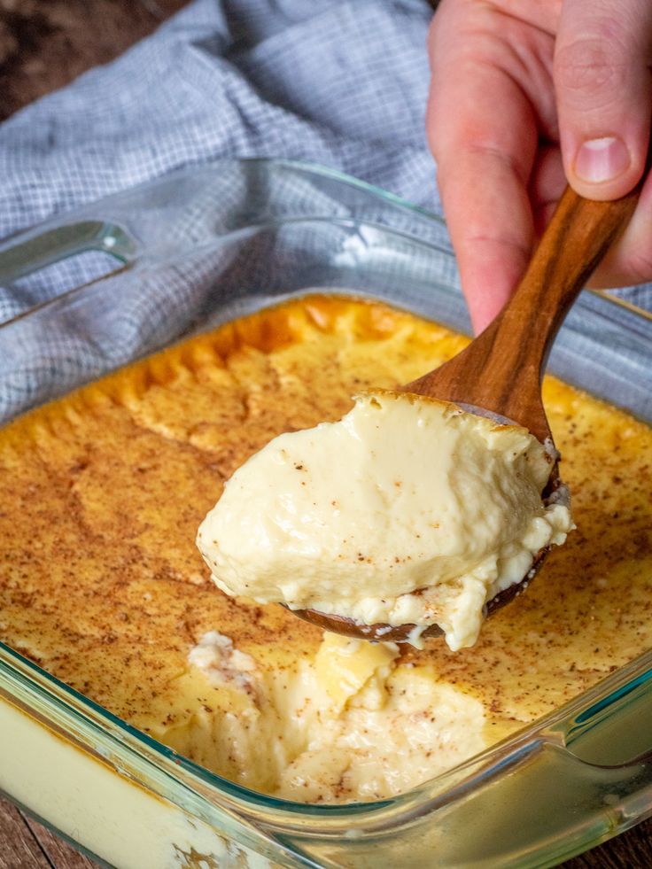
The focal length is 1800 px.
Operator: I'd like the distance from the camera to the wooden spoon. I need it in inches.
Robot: 17.3
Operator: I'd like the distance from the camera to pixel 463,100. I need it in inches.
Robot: 20.4
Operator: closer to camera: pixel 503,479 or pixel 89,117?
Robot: pixel 503,479
